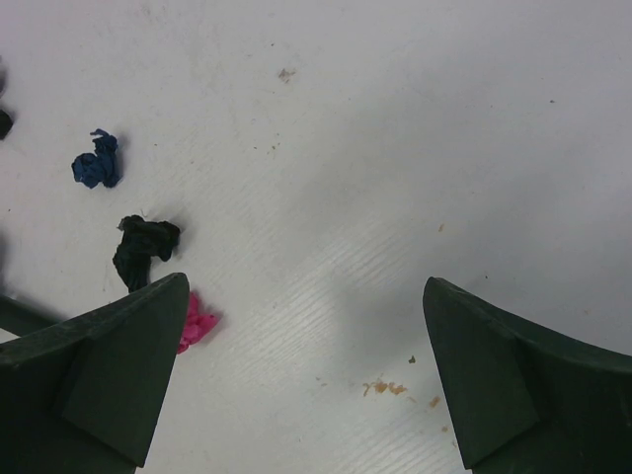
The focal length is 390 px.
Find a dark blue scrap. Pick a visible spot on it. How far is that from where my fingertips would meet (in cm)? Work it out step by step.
Where the fingertips would meet: at (306, 284), depth ≈ 14.9 cm
Dark blue scrap: at (93, 168), depth ≈ 28.1 cm
Ahead = object depth − fingertip depth = 28.1 − 14.9 = 13.2 cm
Right of the fingertips ≈ -15.8 cm
Down from the fingertips ≈ -6.8 cm
Straight-line distance = √(ahead² + right² + down²) = √(13.2² + (-15.8)² + (-6.8)²) = 21.7 cm
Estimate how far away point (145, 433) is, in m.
0.112
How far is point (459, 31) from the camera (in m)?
0.228
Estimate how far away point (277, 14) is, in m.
0.269
